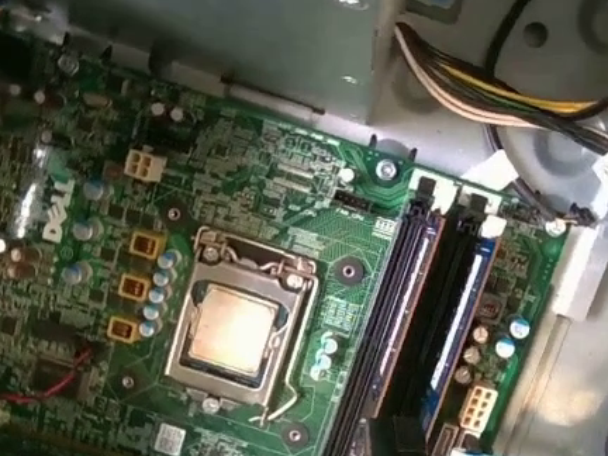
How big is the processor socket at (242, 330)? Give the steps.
Actual size ≈ 6.6 cm
Edge pixels: (226, 399), (263, 246)
Size in pixels = √((263 − 226)² + (399 − 246)²) = 157 px
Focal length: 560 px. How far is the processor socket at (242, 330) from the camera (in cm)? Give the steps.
Distance = focal length × actual size ÷ size in pixels = 560 × 6.6 ÷ 157 = 23.5 cm
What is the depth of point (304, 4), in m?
0.104
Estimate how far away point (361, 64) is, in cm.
13.4
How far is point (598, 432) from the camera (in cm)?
25.7
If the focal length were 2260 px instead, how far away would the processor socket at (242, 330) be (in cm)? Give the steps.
Distance = focal length × actual size ÷ size in pixels = 2260 × 6.6 ÷ 157 = 95.0 cm
